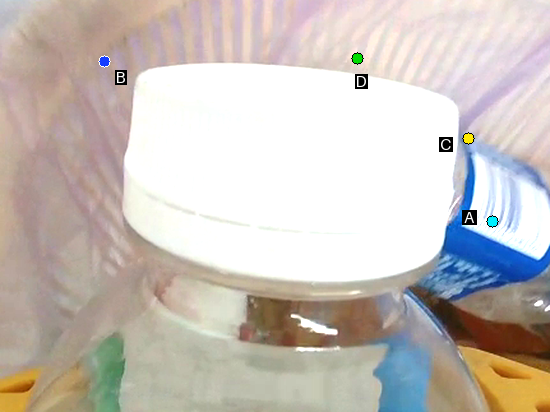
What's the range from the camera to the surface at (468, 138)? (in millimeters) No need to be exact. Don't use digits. One hundred sixty-four millimetres
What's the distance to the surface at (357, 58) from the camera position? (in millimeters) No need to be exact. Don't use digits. One hundred fifty-six millimetres
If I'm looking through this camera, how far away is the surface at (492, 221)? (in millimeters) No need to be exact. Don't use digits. One hundred fifty-four millimetres
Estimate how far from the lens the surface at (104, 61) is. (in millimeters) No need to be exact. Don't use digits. One hundred sixteen millimetres
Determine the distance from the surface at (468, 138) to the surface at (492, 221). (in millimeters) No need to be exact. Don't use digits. Twenty-eight millimetres
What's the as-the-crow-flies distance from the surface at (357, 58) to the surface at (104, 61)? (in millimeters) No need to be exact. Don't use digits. Seventy-eight millimetres
